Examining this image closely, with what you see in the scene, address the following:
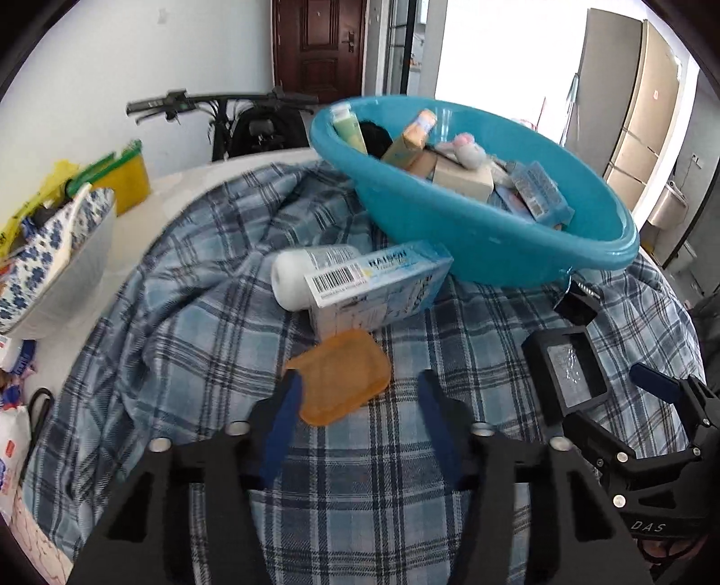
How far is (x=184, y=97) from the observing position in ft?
1.304

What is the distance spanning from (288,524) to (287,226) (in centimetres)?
23.5

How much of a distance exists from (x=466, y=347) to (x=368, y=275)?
9.2 cm

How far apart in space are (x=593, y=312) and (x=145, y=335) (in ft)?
1.116

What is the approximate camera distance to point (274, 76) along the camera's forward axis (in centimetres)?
271.2

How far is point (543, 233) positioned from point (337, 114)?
0.603 ft

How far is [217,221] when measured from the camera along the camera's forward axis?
220 millimetres

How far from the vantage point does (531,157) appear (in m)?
0.299

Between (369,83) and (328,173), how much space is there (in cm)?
350.6

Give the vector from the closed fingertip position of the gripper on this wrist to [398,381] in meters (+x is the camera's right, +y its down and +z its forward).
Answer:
(0.025, 0.014, 0.039)

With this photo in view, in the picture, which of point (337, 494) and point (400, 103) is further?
point (400, 103)

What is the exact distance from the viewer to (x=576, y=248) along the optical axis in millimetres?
117

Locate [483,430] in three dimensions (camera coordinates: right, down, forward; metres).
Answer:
(0.038, 0.039, 0.073)

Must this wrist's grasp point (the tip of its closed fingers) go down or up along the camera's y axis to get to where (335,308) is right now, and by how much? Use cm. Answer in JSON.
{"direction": "up", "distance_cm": 3.2}

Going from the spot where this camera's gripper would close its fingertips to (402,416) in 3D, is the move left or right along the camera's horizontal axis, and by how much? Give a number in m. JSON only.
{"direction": "right", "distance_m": 0.026}

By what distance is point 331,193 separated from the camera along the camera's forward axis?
285mm

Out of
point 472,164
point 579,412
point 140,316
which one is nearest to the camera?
point 579,412

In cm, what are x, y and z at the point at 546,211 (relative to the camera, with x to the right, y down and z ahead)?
(18.8, -9.3, 22.1)

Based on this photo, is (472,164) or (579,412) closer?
(579,412)

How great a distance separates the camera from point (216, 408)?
0.435ft

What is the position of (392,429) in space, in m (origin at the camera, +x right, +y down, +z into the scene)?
(0.019, 0.073, 0.150)

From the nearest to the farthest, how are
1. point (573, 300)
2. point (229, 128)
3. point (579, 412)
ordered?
1. point (579, 412)
2. point (573, 300)
3. point (229, 128)

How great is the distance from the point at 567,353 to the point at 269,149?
1.149 m

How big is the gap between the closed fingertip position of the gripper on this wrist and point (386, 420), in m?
0.044

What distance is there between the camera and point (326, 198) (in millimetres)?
279

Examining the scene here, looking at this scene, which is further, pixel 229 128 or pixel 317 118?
pixel 229 128

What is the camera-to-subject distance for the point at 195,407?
12.2 centimetres
